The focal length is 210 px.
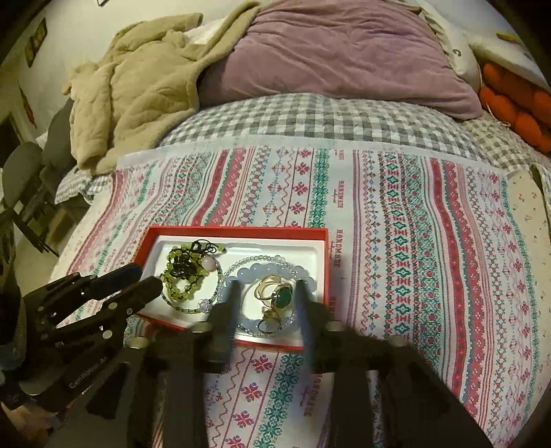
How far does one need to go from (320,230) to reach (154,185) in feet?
1.046

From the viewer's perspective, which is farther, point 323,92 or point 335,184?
point 323,92

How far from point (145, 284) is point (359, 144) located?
30.6 cm

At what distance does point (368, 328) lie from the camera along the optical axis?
0.158 meters

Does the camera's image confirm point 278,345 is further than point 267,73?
No

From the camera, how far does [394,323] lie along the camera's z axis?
0.153 meters

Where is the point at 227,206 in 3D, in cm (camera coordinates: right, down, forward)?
(-5.6, -3.4, 26.9)

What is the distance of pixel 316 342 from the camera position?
0.072m

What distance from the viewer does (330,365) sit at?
6.3cm

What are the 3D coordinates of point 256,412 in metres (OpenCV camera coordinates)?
(-0.012, 0.150, 0.130)

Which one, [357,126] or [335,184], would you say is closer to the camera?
[335,184]

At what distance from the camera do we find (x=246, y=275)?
17.1 centimetres

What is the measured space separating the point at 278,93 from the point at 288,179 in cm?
32.7

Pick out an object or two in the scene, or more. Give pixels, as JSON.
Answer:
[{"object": "gold rings", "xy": [276, 296]}]

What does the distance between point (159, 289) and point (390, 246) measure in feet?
0.738

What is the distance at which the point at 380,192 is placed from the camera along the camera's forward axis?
9.37 inches

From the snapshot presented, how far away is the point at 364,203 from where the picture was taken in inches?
9.24

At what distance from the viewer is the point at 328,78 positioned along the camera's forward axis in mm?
392
